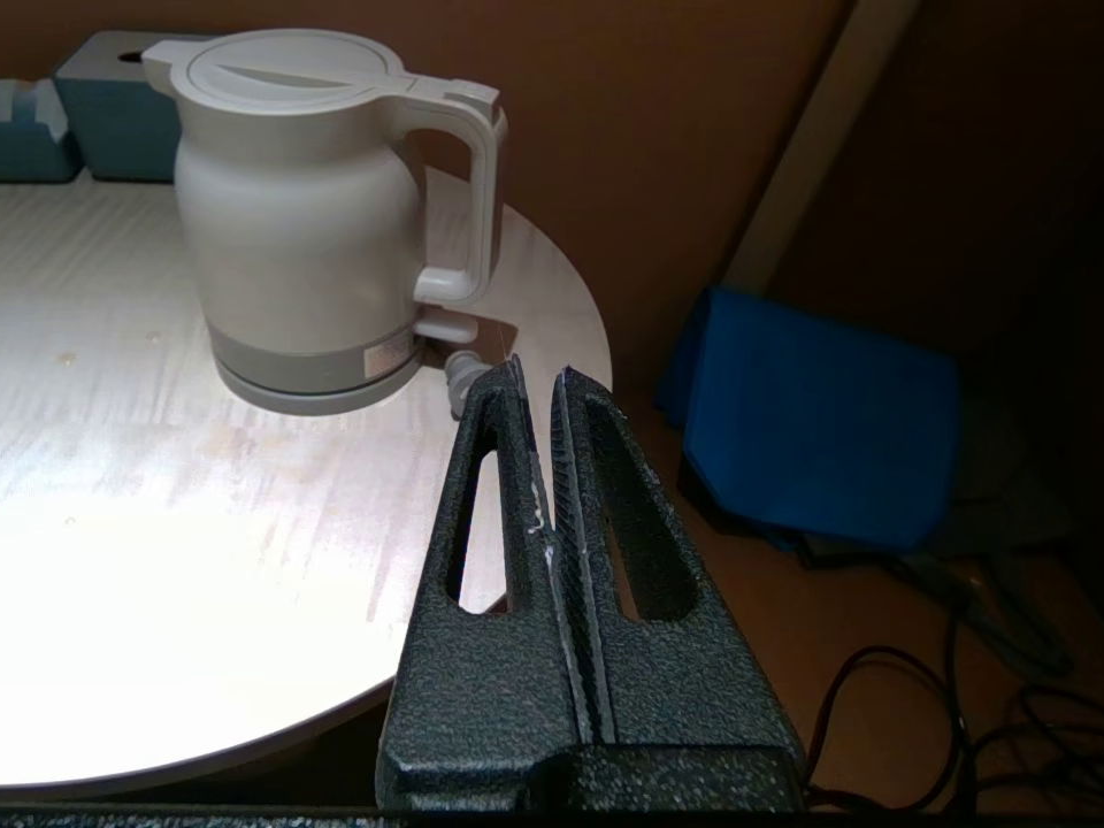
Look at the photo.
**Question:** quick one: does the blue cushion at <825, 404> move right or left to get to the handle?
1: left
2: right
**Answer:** 1

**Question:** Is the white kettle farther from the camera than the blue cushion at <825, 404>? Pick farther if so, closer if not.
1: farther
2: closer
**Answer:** 2

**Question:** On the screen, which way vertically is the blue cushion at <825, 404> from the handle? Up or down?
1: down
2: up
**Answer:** 1

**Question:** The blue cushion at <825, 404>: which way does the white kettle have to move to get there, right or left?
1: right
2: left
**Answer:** 1

